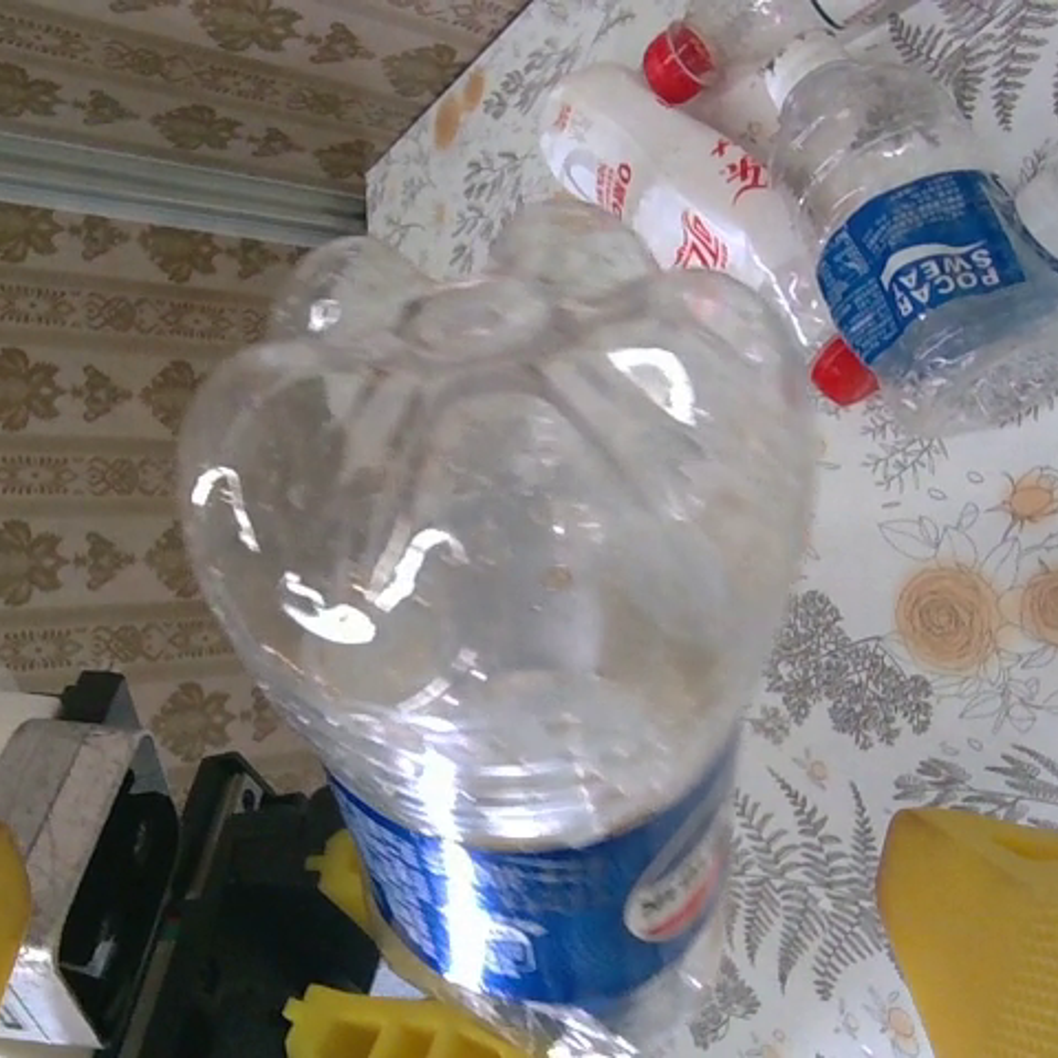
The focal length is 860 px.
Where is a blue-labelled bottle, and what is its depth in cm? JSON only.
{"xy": [968, 329], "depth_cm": 25.9}
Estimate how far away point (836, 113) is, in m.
0.318
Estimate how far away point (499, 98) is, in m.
0.586
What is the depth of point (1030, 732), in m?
0.299
